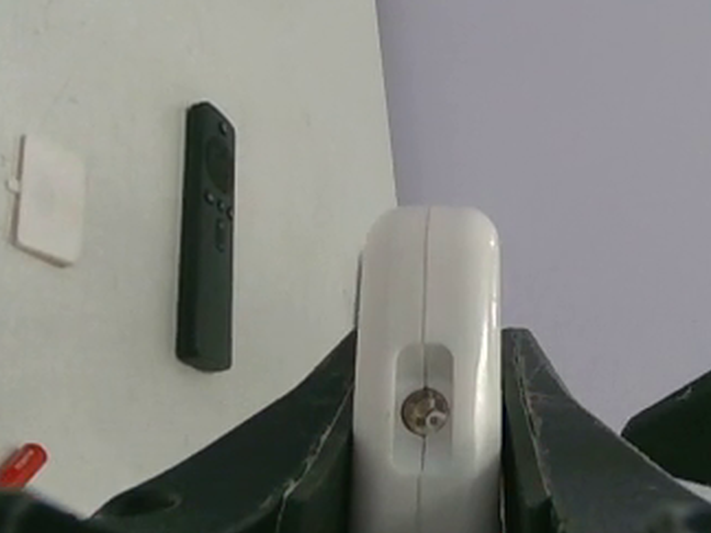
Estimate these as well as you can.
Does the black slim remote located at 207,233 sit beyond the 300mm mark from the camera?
yes
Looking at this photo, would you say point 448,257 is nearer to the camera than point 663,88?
yes
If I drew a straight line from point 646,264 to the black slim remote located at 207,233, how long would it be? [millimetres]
approx. 507mm
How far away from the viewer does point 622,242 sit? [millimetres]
approx. 838mm
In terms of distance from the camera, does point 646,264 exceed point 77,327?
yes
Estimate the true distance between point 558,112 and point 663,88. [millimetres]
approx. 111mm
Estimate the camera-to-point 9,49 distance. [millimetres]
approx. 369mm
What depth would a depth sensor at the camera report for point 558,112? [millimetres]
approx. 882mm
